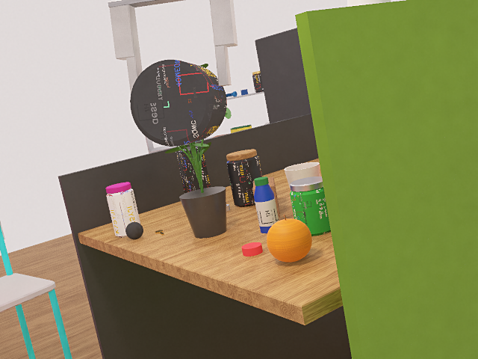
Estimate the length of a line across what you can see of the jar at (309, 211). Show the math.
Actual size ≈ 11.6 cm
Edges: (304, 178), (314, 235)
Size in the image = √((314 − 304)² + (235 − 178)²) = 58 px
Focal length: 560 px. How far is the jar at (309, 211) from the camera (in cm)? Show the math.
Depth = focal length × actual size ÷ size in the image = 560 × 11.6 ÷ 58 = 112.0 cm
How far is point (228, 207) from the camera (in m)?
1.484
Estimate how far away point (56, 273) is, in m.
4.235
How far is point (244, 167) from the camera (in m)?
1.466
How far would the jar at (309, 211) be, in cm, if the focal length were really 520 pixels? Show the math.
Depth = focal length × actual size ÷ size in the image = 520 × 11.6 ÷ 58 = 104.0 cm
